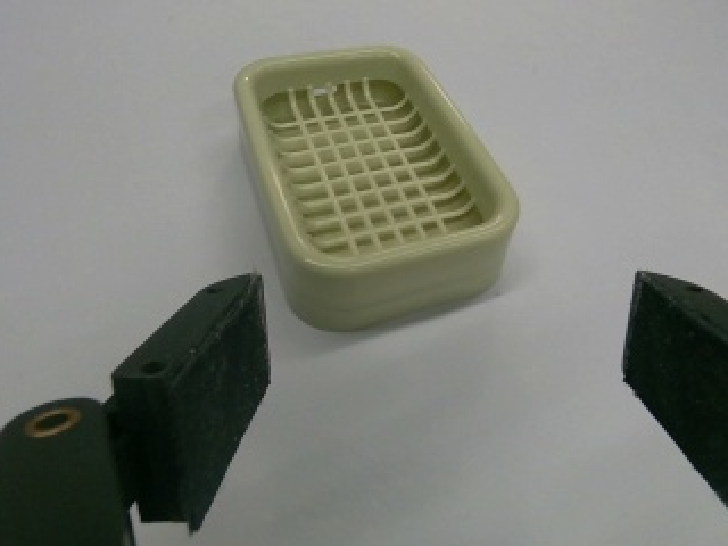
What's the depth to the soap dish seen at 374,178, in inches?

7.9 in

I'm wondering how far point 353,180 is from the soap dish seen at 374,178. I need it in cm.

0.9 cm

